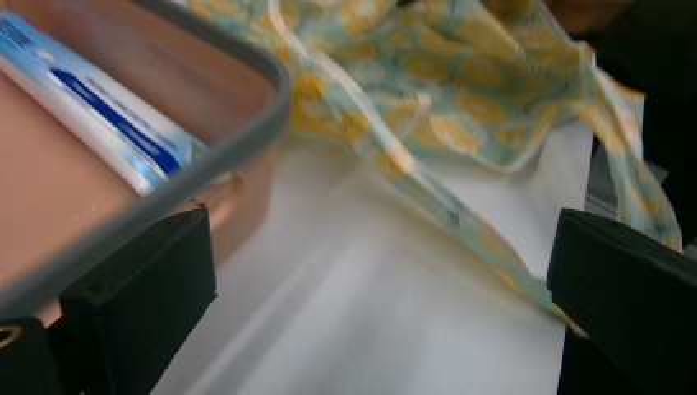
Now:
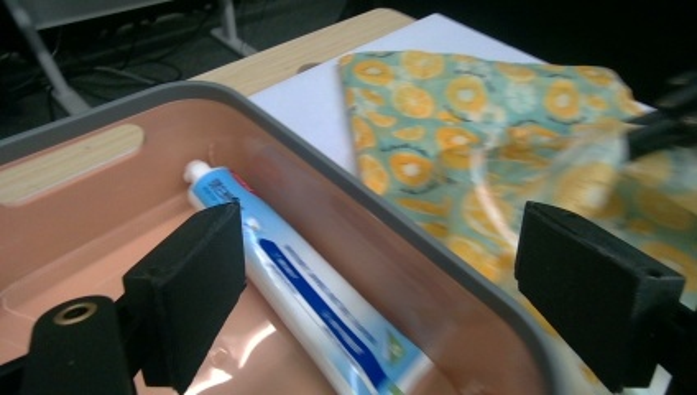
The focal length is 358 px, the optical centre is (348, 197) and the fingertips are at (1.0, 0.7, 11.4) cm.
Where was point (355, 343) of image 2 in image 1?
[153, 147]
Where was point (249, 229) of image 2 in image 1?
[39, 60]
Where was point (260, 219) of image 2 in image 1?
[56, 55]
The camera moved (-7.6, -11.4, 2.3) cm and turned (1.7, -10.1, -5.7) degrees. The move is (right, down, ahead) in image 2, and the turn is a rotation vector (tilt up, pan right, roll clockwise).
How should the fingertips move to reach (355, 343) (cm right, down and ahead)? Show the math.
Same point in image 1: (153, 147)
Lens distortion: small
Without the rotation = (153, 147) rotated by (-1.7, 10.1, 5.7) degrees = (234, 146)
Parallax in y = 146 − 343 = -197 px
Pixels from centre = 146 − 197 = -51 px
Depth = (focal length × move down − pixels from centre × move ahead) ÷ parallax = (358 × (-11.4) − (-51) × 2.3) ÷ (-197) = (-4081.2 − (-117.3)) ÷ (-197) = -3963.9 ÷ (-197) = 20.1 cm
Right of the camera = (x − centre x) × depth ÷ focal length = (355 − 348) × 20.1 ÷ 358 = 0.4 cm
Down from the camera = (y − centre y) × depth ÷ focal length = (343 − 197) × 20.1 ÷ 358 = 8.2 cm
Offset = (right, down, depth) − fingertips = (0.4, 8.2, 20.1) − (1.0, 0.7, 11.4) = (-0.6, 7.5, 8.7) cm
Between the fingers? no
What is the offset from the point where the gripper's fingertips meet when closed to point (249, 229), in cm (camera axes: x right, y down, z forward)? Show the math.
Same point in image 1: (39, 60)
Lens distortion: small
Without the rotation = (39, 60) rotated by (-1.7, 10.1, 5.7) degrees = (150, 64)
Parallax in y = 64 − 229 = -165 px
Pixels from centre = 64 − 197 = -133 px
Depth = (focal length × move down − pixels from centre × move ahead) ÷ parallax = (358 × (-11.4) − (-133) × 2.3) ÷ (-165) = (-4081.2 − (-305.9)) ÷ (-165) = -3775.3 ÷ (-165) = 22.9 cm
Right of the camera = (x − centre x) × depth ÷ focal length = (249 − 348) × 22.9 ÷ 358 = -6.3 cm
Down from the camera = (y − centre y) × depth ÷ focal length = (229 − 197) × 22.9 ÷ 358 = 2.0 cm
Offset = (right, down, depth) − fingertips = (-6.3, 2.0, 22.9) − (1.0, 0.7, 11.4) = (-7.3, 1.3, 11.5) cm
Between the fingers? no
